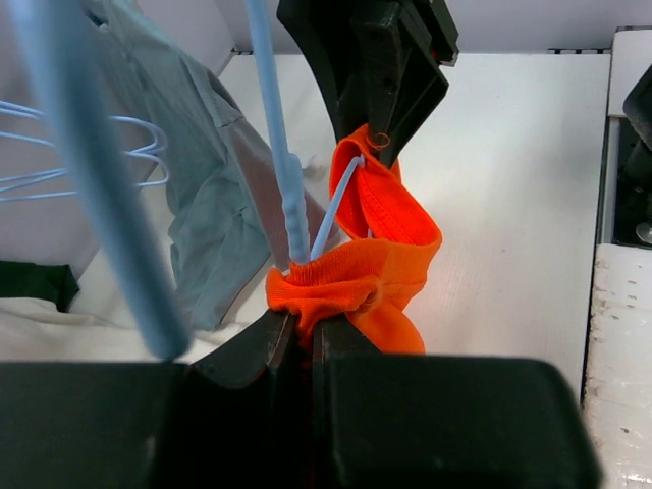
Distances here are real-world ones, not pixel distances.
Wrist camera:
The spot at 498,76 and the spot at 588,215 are 0.28 meters apart.
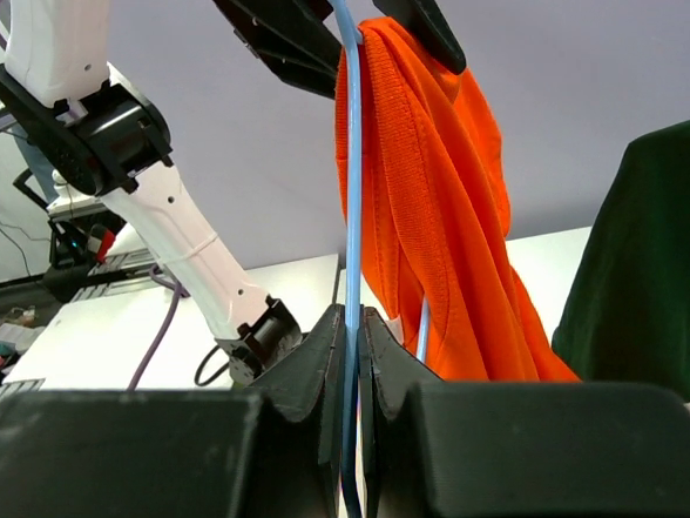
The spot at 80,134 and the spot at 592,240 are 0.45 meters apart.
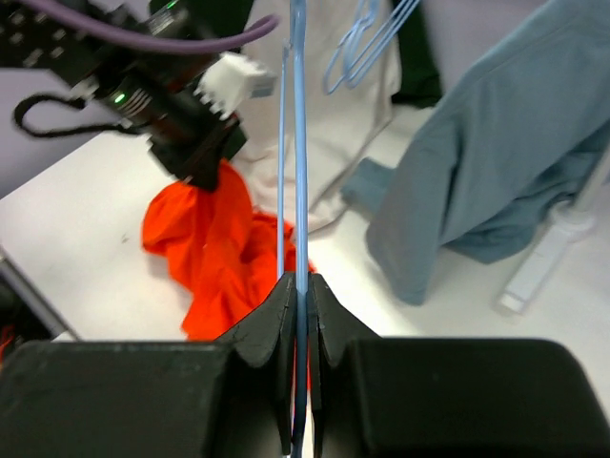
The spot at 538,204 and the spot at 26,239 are 0.80 meters apart.
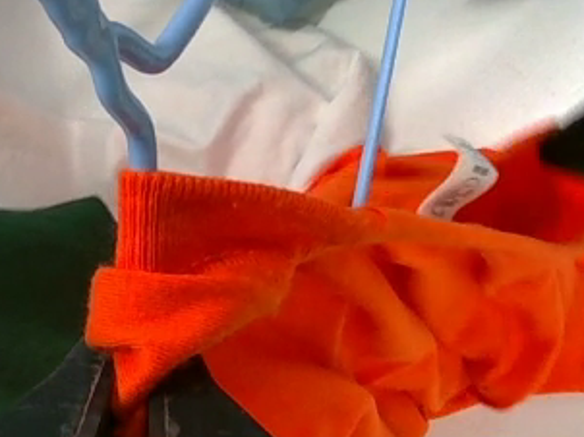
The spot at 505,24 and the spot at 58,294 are 0.32 meters apart.
